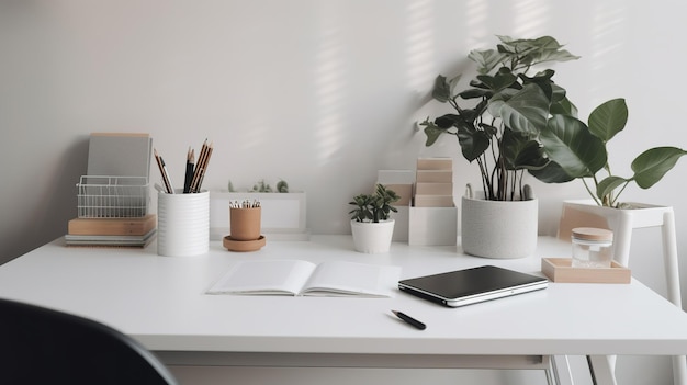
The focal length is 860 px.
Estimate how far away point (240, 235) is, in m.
1.922
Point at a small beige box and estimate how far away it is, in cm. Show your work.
Pixel: (583, 273)
Endpoints: (541, 268), (631, 276)
Apparent size = √((631 − 541)² + (276 − 268)²) = 90 px
Real size ≈ 17.7 cm
Depth = focal length × real size / apparent size = 860 × 17.7 / 90 = 169.1 cm
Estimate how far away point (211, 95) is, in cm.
211.4
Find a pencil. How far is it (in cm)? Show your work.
Pixel: (201, 167)
Endpoints: (194, 192), (206, 139)
Apparent size = √((206 − 194)² + (192 − 139)²) = 54 px
Real size ≈ 11.9 cm
Depth = focal length × real size / apparent size = 860 × 11.9 / 54 = 189.5 cm
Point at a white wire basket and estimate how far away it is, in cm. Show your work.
Pixel: (112, 196)
Endpoints: (77, 197), (149, 196)
Apparent size = √((149 − 77)² + (197 − 196)²) = 72 px
Real size ≈ 17.0 cm
Depth = focal length × real size / apparent size = 860 × 17.0 / 72 = 203.1 cm
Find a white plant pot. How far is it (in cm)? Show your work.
Pixel: (498, 227)
Endpoints: (461, 226), (536, 229)
Apparent size = √((536 − 461)² + (229 − 226)²) = 75 px
Real size ≈ 16.1 cm
Depth = focal length × real size / apparent size = 860 × 16.1 / 75 = 184.6 cm
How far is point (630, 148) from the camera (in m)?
2.122
